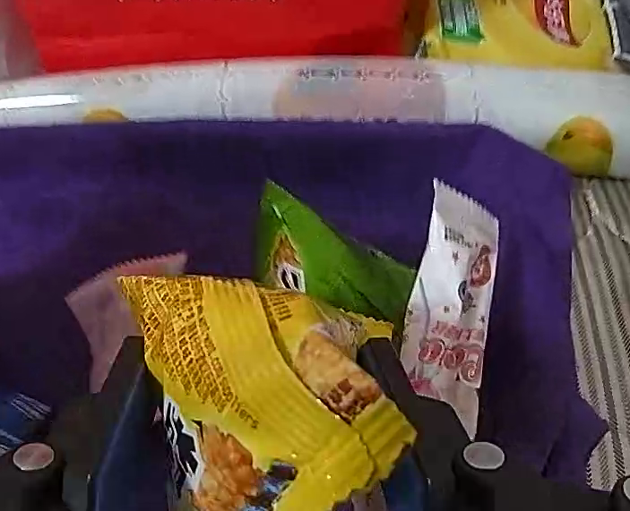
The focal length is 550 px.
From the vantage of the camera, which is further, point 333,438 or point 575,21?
point 575,21

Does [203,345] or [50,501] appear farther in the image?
[203,345]

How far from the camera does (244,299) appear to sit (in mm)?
102

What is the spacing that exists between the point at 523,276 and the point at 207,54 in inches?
8.17

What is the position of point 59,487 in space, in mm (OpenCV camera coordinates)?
(-37, 36, 72)

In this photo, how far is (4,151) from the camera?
265mm

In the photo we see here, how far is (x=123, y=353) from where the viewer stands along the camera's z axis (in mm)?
107

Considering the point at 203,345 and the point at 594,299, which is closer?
the point at 203,345

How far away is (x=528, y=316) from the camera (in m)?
0.192

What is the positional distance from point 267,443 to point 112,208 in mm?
208

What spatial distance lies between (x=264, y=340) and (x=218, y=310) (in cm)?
1.2

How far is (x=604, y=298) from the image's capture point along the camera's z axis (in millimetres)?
238

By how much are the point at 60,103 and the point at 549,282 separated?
250 mm

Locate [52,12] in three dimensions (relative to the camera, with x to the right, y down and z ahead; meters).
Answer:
(-0.155, -0.144, 0.279)

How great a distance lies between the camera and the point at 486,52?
0.293m

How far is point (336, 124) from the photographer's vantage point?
0.257 m

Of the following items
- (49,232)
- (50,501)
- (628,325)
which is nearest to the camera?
(50,501)

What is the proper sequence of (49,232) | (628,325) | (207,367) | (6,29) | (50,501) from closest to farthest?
(50,501)
(207,367)
(628,325)
(49,232)
(6,29)

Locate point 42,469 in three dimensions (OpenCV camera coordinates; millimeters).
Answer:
(-40, 33, 71)

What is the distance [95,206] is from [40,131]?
5.3 cm

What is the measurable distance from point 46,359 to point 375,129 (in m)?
0.182

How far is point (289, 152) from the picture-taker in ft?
0.857

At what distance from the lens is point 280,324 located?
0.097 metres
